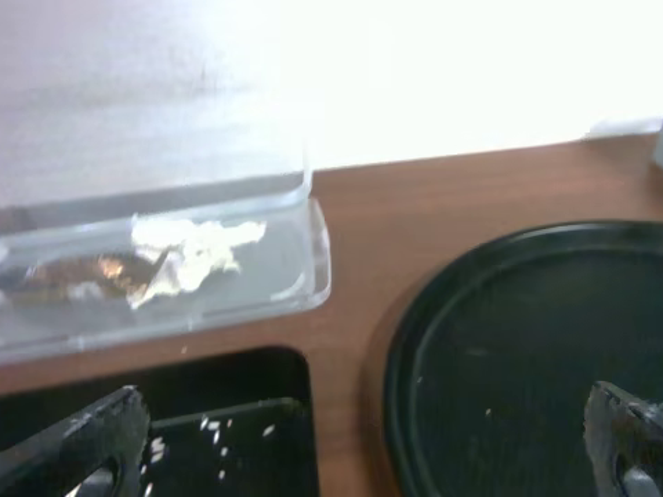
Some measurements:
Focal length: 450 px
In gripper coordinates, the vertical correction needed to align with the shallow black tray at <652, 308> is 0.11 metres down.
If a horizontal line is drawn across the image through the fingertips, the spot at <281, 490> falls below it.
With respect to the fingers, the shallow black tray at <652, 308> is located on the right.
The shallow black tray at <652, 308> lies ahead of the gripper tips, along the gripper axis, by 0.21 metres.
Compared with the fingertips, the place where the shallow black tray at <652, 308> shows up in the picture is higher.
